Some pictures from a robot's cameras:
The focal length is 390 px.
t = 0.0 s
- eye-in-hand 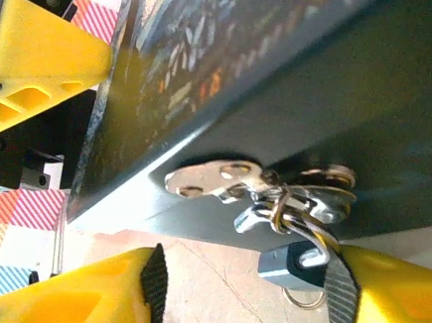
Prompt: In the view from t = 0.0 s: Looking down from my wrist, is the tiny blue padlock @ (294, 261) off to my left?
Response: No.

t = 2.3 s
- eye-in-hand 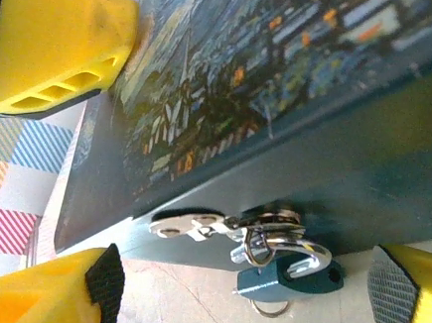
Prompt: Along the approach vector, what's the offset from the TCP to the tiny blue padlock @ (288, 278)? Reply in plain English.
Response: The tiny blue padlock @ (288, 278): 13mm.

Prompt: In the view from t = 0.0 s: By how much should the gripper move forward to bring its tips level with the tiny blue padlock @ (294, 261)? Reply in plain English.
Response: 11mm from the fingertips.

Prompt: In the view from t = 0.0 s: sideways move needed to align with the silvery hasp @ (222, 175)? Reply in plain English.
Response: Something like 4mm to the left.

